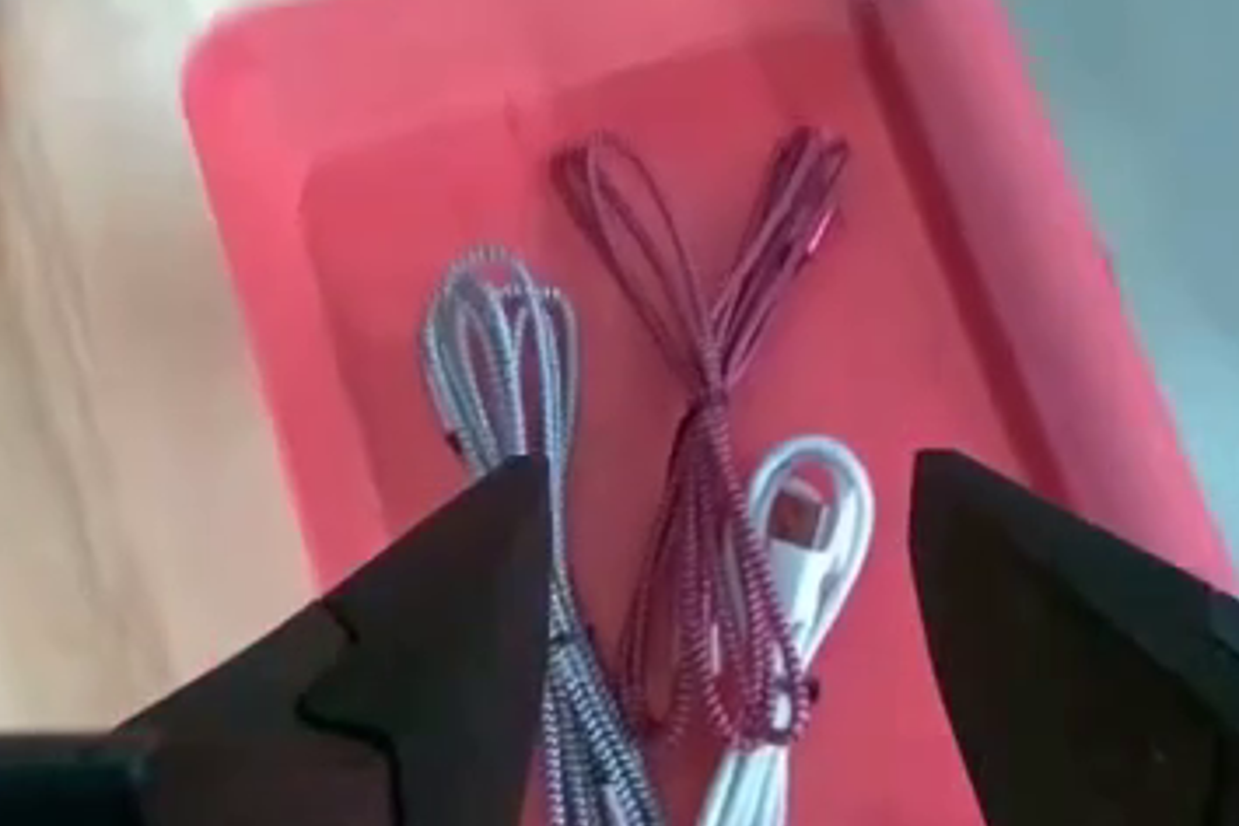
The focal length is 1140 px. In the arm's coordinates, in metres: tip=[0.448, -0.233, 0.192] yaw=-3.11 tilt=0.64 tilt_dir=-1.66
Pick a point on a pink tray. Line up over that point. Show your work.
Pink tray: pixel (782, 5)
Where the gripper would land: (602, 580)
Error right in the picture ≈ 0.050 m
Error up in the picture ≈ 0.164 m
Picture right, in the arm's axes = (cos(yaw), sin(yaw)) = (cos(-3.11), sin(-3.11)) = (-1.000, -0.032)
Picture up, in the arm's axes = (-sin(yaw), cos(yaw)) = (0.032, -1.000)
Move = error right · picture right + error up · picture up = 0.050 · (-1.000, -0.032) + 0.164 · (0.032, -1.000) = (-0.045, -0.166) m
Target = tip + move = (0.448, -0.233) + (-0.045, -0.166) = (0.403, -0.399) m
Distance to move = √((-0.045)² + (-0.166)²) = 0.172 m
Lined up to begin with (within 0.02 m)? 0.172 ≥ 0.02, so no
